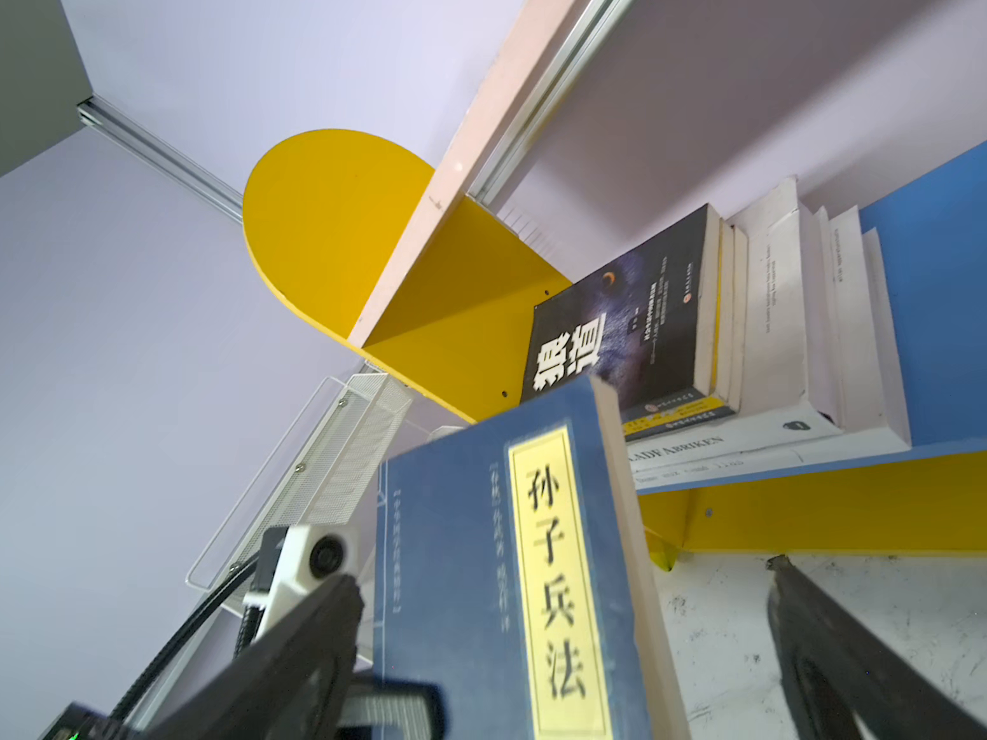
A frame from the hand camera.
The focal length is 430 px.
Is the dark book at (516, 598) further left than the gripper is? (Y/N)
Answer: Y
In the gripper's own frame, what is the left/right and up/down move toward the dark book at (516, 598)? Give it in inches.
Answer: 0.7 in left / 2.5 in down
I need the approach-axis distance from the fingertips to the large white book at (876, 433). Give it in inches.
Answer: 4.8 in
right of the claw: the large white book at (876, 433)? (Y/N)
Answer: Y
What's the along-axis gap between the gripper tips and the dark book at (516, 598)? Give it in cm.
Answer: 4.4 cm
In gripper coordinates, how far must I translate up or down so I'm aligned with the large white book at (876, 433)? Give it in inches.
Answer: 1.9 in down
